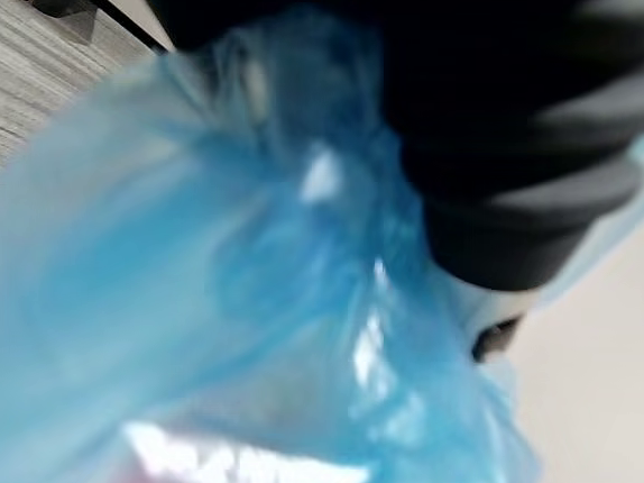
The camera sees pixel 48,48 at a depth of 930 mm.
Pixel 19,91 sits 793 mm from the camera.
Pixel 9,27 appears at a camera distance of 852 mm.
From the lens, pixel 8,110 is about 747 mm away.
In the real scene, pixel 48,48 and pixel 9,27 are separated by 91 mm, point to point.
As the crow flies, pixel 8,110 to pixel 19,91 is 79 mm.
